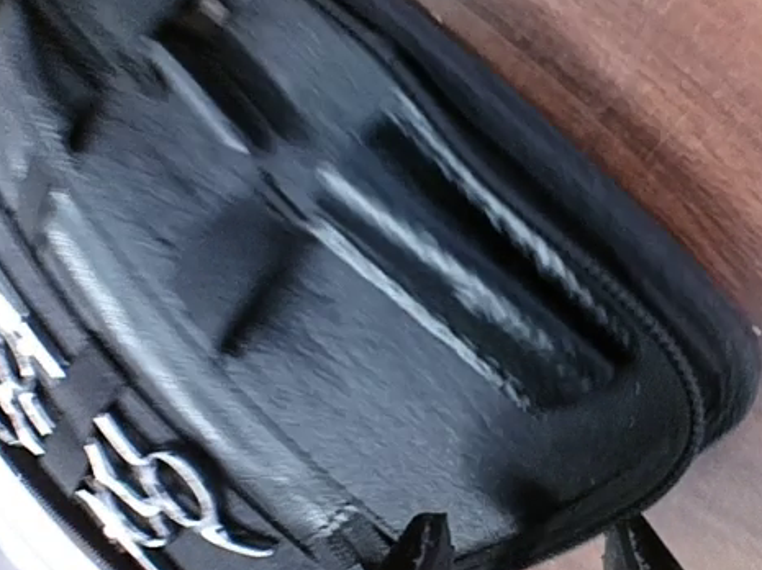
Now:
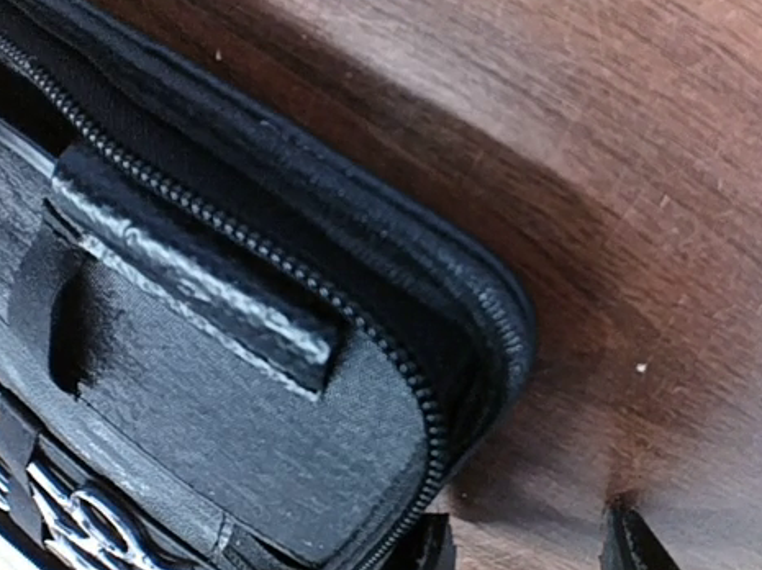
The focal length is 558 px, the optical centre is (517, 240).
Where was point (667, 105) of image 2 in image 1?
out of view
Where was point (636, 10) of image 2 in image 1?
out of view
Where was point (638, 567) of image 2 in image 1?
on the gripper
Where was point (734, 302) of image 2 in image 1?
out of view
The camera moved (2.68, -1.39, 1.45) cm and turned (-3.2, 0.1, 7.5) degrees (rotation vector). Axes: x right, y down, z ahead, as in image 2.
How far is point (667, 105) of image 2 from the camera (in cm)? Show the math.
Same point in image 1: out of view, so can't triangulate
Depth ~ 6.8 cm
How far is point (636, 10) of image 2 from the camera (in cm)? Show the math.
Same point in image 1: out of view, so can't triangulate
Depth ~ 6.5 cm
